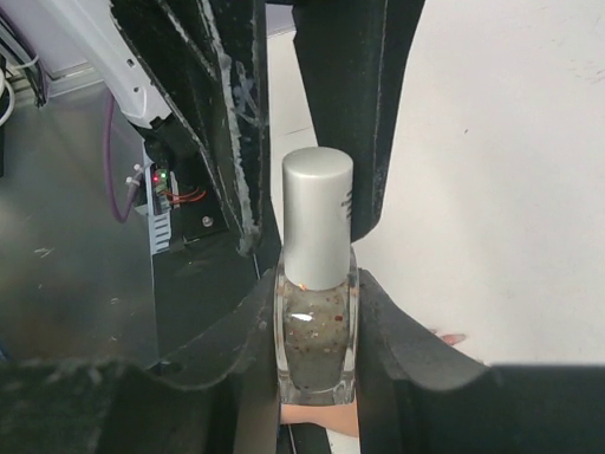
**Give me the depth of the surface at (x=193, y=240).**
58.2 cm.

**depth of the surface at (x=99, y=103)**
74.4 cm.

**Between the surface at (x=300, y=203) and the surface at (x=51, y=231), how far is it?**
64.0 cm.

